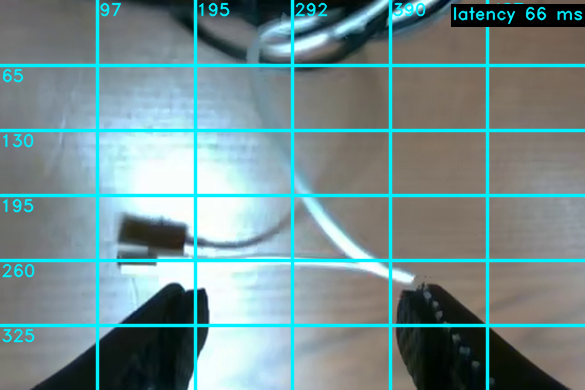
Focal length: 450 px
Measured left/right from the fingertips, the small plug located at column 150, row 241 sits 60 mm to the left.
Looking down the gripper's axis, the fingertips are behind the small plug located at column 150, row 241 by 70 mm.
